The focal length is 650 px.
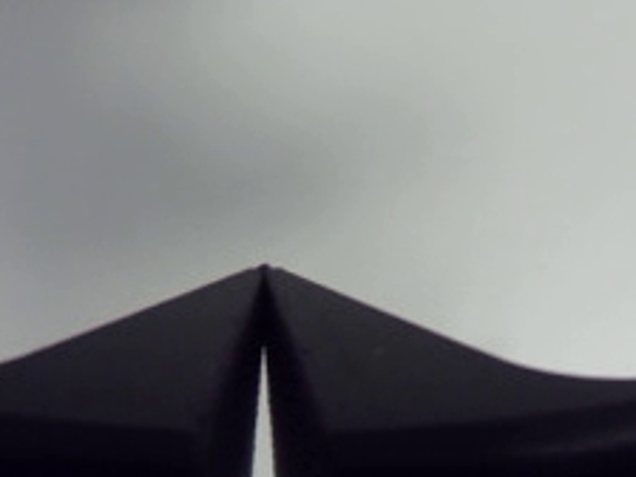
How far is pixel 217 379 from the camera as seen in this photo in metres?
0.074

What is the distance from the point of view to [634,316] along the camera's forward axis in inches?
7.09

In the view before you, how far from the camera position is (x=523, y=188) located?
18.5 cm

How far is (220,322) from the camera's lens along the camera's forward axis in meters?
0.097

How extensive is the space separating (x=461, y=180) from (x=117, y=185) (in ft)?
0.339

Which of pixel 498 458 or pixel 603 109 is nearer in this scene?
pixel 498 458

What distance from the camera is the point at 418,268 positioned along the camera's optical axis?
18.5 cm

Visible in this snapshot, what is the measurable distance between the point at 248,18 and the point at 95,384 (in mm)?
153

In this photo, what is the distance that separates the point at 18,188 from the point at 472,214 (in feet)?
0.465

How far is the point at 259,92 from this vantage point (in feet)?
0.626

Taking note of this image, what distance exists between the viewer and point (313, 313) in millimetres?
101

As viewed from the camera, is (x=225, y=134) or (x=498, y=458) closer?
(x=498, y=458)

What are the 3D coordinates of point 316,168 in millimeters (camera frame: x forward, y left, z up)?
(188, 0, 20)

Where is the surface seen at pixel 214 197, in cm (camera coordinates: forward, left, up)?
(18.9, 3.1, 1.2)

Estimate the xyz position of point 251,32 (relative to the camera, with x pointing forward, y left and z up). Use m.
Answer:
(0.192, 0.020, 0.063)

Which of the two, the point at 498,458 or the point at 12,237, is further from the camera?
the point at 12,237

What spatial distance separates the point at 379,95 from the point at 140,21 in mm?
81

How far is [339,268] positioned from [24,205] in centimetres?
10.1

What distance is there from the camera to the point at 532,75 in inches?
7.35

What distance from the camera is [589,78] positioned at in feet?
0.610

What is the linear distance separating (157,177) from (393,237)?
2.84 inches
